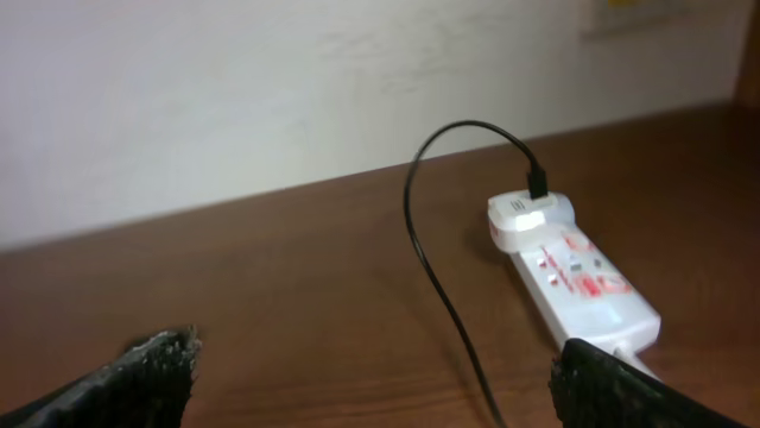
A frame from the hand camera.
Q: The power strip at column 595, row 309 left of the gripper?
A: No
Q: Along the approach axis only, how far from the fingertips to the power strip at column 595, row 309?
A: 14.7 cm
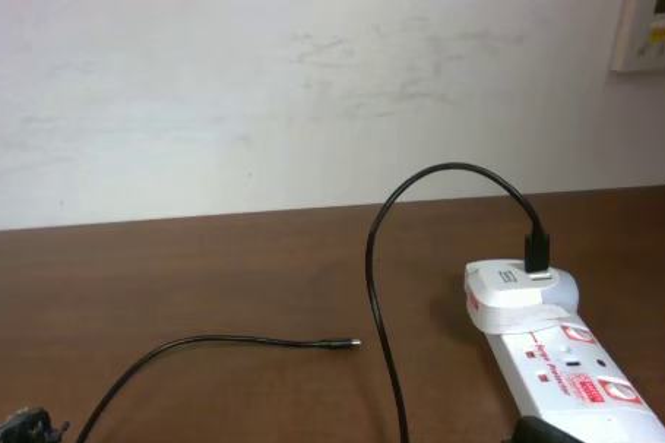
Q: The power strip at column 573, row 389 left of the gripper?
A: No
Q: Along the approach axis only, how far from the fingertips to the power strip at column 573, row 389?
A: 15.4 cm
